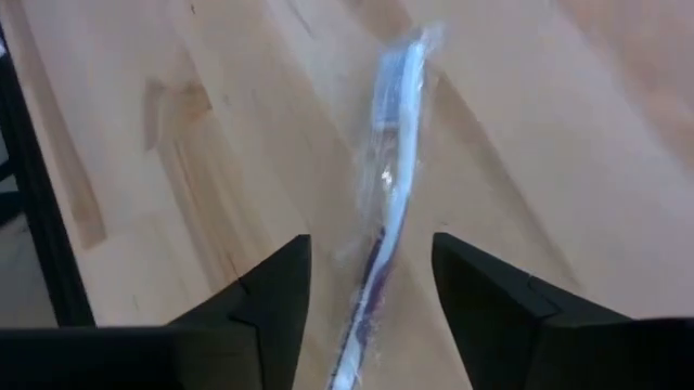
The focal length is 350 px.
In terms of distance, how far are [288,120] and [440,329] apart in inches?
3.83

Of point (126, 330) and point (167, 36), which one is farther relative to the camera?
point (167, 36)

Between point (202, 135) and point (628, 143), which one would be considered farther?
point (202, 135)

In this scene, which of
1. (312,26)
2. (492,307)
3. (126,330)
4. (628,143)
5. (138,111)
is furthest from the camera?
(138,111)

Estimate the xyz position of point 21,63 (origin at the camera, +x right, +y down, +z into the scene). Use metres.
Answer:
(-0.178, -0.070, 0.191)

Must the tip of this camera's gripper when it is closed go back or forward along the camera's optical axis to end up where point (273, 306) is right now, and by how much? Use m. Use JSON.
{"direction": "back", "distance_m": 0.045}

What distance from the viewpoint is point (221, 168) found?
150 millimetres

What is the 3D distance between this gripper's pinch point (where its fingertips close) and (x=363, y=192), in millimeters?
30

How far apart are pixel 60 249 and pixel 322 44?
160 mm

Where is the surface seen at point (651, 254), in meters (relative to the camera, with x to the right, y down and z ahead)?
(0.094, 0.019, 0.107)

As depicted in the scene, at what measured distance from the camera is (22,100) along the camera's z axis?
0.188 m

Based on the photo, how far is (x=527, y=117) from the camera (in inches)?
4.73

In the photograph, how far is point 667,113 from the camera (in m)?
0.110

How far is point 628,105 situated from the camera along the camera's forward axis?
113 millimetres

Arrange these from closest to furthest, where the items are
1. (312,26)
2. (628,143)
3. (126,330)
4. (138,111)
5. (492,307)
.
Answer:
(126,330)
(492,307)
(628,143)
(312,26)
(138,111)

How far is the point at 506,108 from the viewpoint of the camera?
0.401 ft

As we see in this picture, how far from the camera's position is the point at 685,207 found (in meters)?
0.106

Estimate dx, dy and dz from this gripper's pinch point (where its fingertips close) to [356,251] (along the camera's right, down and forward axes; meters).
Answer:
(-0.007, 0.004, 0.021)

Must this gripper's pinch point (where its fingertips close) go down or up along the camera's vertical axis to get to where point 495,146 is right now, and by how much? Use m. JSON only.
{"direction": "up", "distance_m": 0.034}

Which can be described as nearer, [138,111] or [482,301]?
[482,301]

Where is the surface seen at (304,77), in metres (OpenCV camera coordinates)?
(-0.017, -0.047, 0.144)

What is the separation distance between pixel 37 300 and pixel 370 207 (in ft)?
0.566

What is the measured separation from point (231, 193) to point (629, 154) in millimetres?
144

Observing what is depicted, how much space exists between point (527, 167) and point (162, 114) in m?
0.155

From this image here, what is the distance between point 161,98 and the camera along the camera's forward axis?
0.163 metres

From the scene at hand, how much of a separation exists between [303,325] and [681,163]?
124 mm

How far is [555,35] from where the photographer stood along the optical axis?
12.1 centimetres
